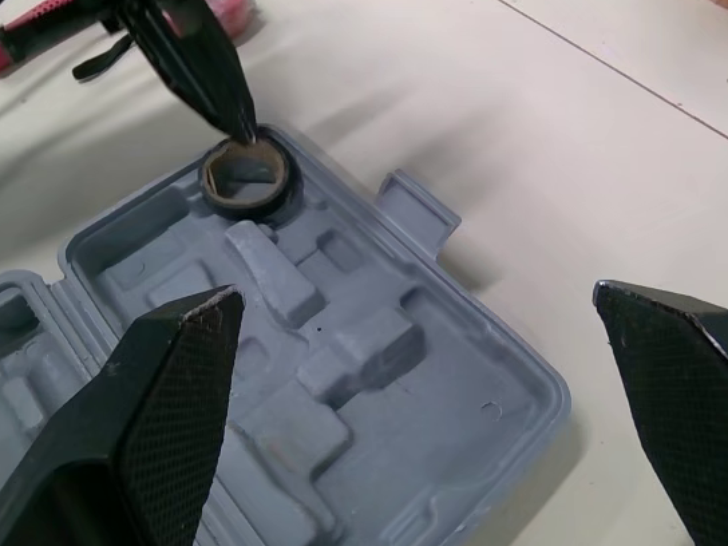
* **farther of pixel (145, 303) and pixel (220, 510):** Pixel (145, 303).
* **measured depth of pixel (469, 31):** 32.5 centimetres.
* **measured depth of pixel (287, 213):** 24.7 centimetres.
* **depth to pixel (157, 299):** 22.9 centimetres.
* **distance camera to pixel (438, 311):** 22.1 centimetres.
